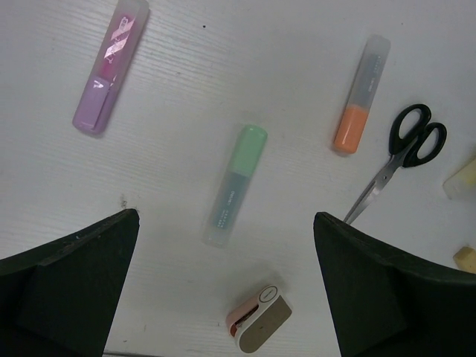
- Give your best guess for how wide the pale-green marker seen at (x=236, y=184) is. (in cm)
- That'd be about 2.4 centimeters.
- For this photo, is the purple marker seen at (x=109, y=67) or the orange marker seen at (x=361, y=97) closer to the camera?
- The purple marker is closest.
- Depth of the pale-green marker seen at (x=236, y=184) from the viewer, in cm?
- Close to 26.5 centimeters.
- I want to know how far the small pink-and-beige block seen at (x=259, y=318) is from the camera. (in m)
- It's roughly 0.264 meters from the lens.
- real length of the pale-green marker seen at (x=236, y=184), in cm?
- Estimated 11.5 centimeters.
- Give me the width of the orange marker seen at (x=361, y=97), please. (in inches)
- That'd be about 1.0 inches.
